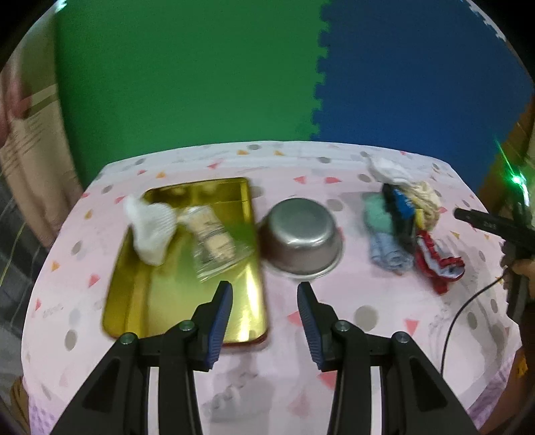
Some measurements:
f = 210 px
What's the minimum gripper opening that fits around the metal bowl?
About 11.7 centimeters.
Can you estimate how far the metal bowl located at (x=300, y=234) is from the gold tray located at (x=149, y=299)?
Looks like 20.7 centimeters.
